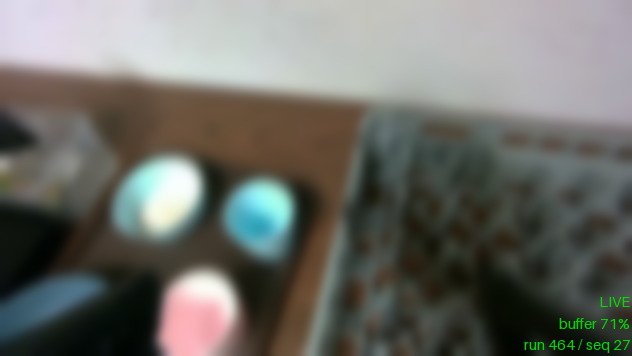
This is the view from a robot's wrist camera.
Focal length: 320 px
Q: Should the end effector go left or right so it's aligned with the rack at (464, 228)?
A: right
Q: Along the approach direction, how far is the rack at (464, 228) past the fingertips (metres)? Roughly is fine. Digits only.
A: 0.27
